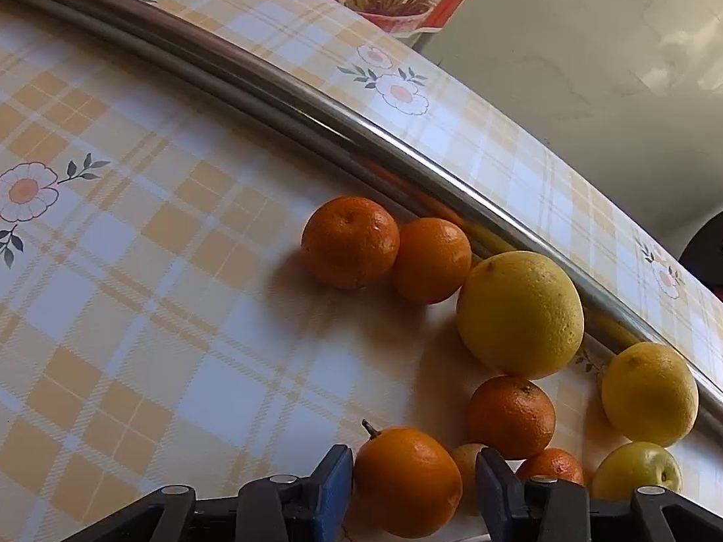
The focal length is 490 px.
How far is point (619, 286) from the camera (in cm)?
33.4
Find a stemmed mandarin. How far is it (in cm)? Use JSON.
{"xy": [407, 482], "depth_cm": 14.4}
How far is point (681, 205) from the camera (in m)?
1.349
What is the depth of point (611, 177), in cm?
135.3
